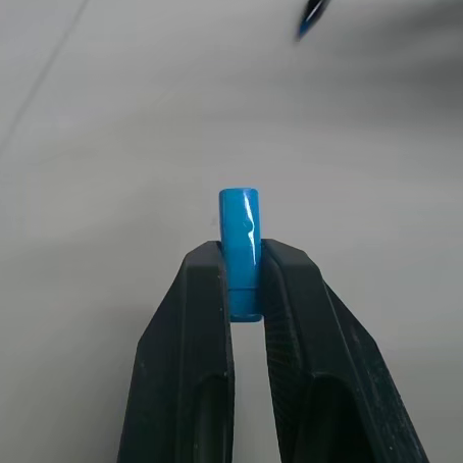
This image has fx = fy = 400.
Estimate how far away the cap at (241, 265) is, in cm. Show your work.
Actual span ≈ 3.1 cm
Edges: (238, 187), (244, 321)
Apparent span = √((244 - 238)² + (321 - 187)²) = 134 px
Distance = focal length × actual span / apparent span = 400 × 3.1 / 134 = 9.3 cm
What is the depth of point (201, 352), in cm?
6.2
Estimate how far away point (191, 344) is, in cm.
6.3
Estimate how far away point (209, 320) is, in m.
0.067
